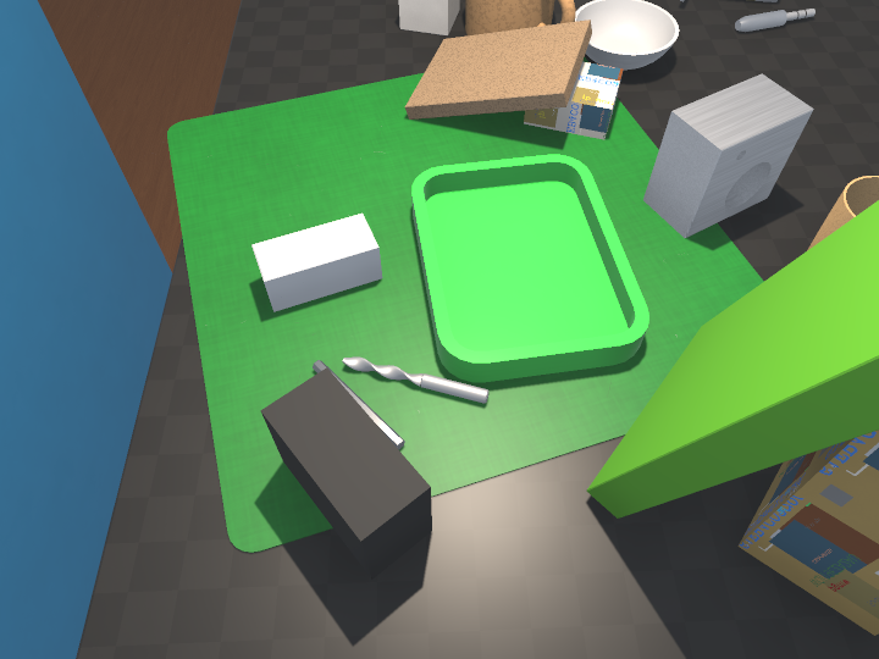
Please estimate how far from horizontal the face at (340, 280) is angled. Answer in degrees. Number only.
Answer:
90
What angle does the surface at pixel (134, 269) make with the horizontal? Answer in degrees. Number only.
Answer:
90
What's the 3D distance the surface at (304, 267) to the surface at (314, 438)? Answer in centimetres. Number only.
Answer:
12.0
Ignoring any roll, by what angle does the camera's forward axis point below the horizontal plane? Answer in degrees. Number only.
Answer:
54
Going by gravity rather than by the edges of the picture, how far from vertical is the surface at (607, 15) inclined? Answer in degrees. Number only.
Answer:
31
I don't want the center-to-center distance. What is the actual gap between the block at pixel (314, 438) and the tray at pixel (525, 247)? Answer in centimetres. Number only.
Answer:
6.2
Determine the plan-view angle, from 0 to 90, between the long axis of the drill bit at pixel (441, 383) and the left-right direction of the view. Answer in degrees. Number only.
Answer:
17
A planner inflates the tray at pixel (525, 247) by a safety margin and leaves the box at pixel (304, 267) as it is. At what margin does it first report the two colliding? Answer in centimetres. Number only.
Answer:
2.5
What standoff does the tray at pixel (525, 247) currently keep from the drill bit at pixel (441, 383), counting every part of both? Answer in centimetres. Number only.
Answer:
0.5
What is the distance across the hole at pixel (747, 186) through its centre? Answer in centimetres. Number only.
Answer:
3.4
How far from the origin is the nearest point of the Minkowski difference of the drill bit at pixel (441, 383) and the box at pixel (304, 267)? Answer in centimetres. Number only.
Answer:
4.7
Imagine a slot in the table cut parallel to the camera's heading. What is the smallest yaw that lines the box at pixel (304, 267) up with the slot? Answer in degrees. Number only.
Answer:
68
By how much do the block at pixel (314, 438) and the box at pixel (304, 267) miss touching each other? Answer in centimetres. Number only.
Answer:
8.2
